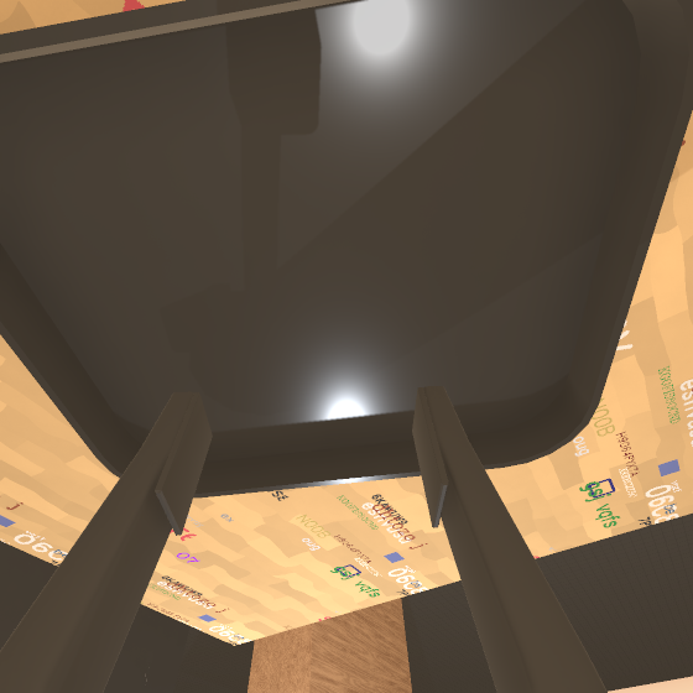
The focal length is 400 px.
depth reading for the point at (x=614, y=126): 18.1 cm
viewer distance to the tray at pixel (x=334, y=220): 20.4 cm
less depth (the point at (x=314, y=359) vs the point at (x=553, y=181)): The point at (x=553, y=181)
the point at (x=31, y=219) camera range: 20.1 cm
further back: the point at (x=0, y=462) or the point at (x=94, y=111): The point at (x=0, y=462)
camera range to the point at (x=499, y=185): 19.5 cm
